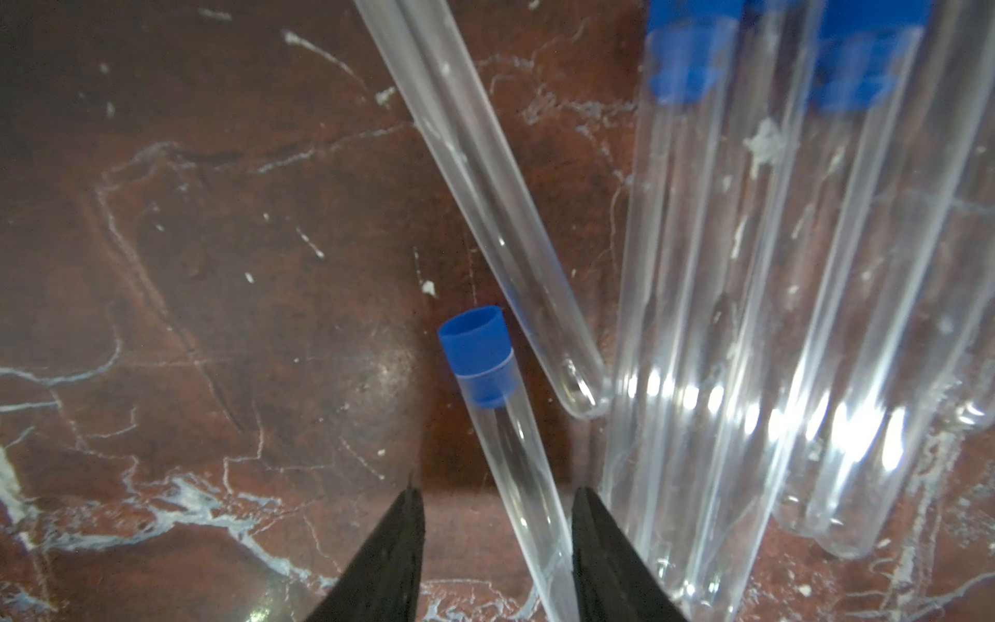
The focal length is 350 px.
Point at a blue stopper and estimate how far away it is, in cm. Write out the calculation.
Pixel: (474, 338)
Opposite edges: (452, 369), (511, 348)
Apparent size = sqrt((511 - 452)^2 + (369 - 348)^2) = 63 px
Physical size: about 1.4 cm
Depth = focal length * physical size / apparent size = 350 * 1.4 / 63 = 7.8 cm
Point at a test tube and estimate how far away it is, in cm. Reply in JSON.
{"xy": [412, 27], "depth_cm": 6.9}
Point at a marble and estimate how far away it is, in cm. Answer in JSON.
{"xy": [233, 227], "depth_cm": 8.2}
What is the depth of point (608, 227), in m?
0.082
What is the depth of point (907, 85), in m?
0.071
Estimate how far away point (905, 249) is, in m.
0.081
